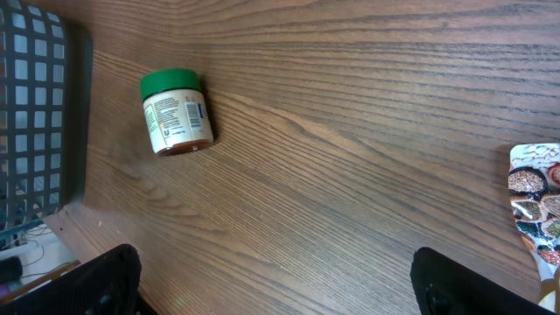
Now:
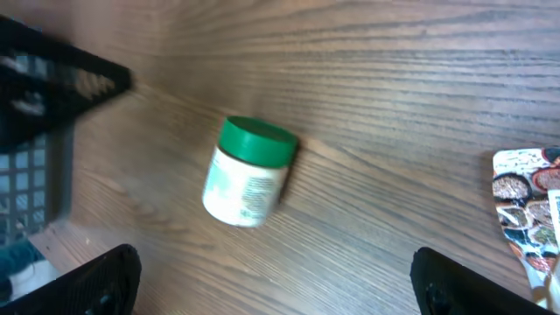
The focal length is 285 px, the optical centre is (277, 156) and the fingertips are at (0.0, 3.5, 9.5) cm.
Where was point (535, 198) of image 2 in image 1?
[551, 192]
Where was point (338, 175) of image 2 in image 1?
[351, 165]
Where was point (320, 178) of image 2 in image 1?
[334, 167]
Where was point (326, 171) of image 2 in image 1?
[340, 161]
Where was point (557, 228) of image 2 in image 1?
out of view
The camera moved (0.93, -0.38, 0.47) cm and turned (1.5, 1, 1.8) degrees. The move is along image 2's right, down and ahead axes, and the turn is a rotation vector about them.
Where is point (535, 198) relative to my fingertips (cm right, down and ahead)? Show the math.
Same point in image 1: (551, 192)
Lens distortion: small
Without the rotation = (551, 192) rotated by (-1.5, -1, -1.8) degrees = (544, 191)
Disparity in x = 544 - 535 = 9 px, too small to triangulate
Depth ≈ 16.7 cm
Right of the camera ≈ 15.4 cm
Down from the camera ≈ 2.5 cm
Offset = (right, down, depth) - fingertips = (15.4, 2.5, 16.7) - (0.0, 3.5, 9.5) = (15.4, -1.0, 7.2) cm
Would the fingertips close on that exact spot? no
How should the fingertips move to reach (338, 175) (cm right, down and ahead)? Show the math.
Same point in image 1: (351, 165)
Lens distortion: small
Without the rotation = (351, 165) rotated by (-1.5, -1, -1.8) degrees = (346, 170)
Disparity in x = 346 - 338 = 8 px, too small to triangulate
Depth ≈ 25.5 cm
Right of the camera = (x - centre x) * depth / focal length = (338 - 277) * 25.5 / 285 = 5.5 cm
Down from the camera = (y - centre y) * depth / focal length = (175 - 156) * 25.5 / 285 = 1.7 cm
Offset = (right, down, depth) - fingertips = (5.5, 1.7, 25.5) - (0.0, 3.5, 9.5) = (5.5, -1.8, 16.0) cm
Would the fingertips close on that exact spot? no
